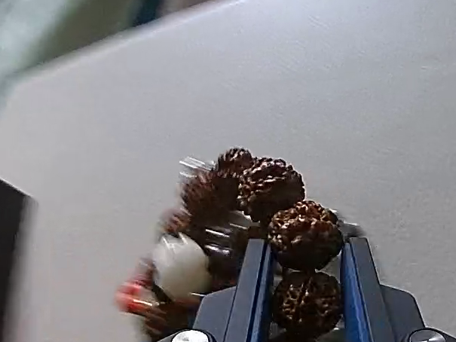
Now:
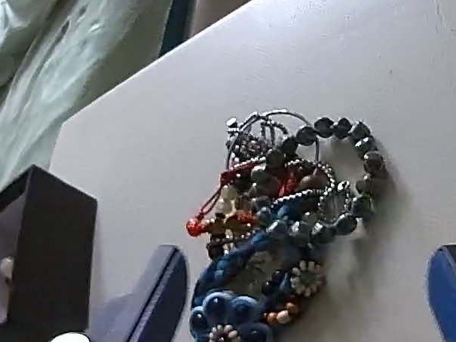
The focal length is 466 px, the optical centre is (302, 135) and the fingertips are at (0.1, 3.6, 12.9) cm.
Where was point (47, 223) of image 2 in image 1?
out of view
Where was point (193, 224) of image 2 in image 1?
[127, 286]
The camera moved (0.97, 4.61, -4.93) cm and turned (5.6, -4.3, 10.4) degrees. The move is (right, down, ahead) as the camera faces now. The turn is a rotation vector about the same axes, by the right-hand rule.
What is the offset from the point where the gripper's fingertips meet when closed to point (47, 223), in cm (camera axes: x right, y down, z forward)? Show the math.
Match in image 1: out of view, so can't triangulate
Depth ≈ 26.5 cm
Right of the camera ≈ -16.5 cm
Down from the camera ≈ 5.7 cm
Offset = (right, down, depth) - fingertips = (-16.5, 5.7, 26.5) - (0.1, 3.6, 12.9) = (-16.6, 2.1, 13.6) cm
If I closed now, would that point be between the fingertips? no
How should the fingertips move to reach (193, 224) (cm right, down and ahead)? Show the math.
Match in image 1: (127, 286)
Lens distortion: too large to triangulate
Depth ≈ 21.5 cm
Right of the camera ≈ -5.2 cm
Down from the camera ≈ 4.2 cm
Offset = (right, down, depth) - fingertips = (-5.2, 4.2, 21.5) - (0.1, 3.6, 12.9) = (-5.3, 0.6, 8.6) cm
If I closed now, would that point be between the fingertips? no
